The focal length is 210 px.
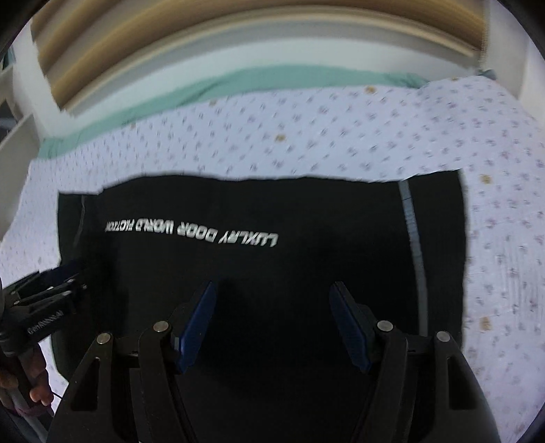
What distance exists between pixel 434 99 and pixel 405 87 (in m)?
0.09

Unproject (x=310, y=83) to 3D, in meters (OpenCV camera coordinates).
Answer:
(0.086, -0.310, 0.408)

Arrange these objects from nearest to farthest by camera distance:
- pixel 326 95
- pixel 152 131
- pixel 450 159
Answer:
pixel 450 159 → pixel 326 95 → pixel 152 131

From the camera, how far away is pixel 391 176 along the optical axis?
0.963ft

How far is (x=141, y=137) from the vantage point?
0.46 metres

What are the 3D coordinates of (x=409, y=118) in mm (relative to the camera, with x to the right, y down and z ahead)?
(261, -201, 316)

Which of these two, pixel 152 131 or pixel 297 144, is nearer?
pixel 297 144

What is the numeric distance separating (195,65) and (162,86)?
13.2cm

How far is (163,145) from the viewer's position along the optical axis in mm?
434

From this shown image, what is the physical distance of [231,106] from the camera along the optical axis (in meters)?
0.42

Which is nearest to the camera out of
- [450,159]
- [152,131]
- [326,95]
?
[450,159]

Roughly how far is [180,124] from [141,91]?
0.29m

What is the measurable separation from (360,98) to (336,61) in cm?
18.5

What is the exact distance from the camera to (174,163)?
0.40 metres

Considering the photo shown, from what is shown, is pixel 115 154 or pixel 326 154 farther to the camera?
pixel 115 154

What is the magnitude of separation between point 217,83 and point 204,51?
10.9cm

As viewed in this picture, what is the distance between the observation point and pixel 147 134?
0.45 meters

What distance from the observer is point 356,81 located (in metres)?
0.39

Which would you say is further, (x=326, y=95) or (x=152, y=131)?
(x=152, y=131)

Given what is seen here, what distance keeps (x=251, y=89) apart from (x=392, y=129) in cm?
32.4

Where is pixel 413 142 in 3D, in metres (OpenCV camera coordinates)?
(0.247, -0.142, 0.301)

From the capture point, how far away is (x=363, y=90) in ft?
1.14

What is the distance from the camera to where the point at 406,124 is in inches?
12.45
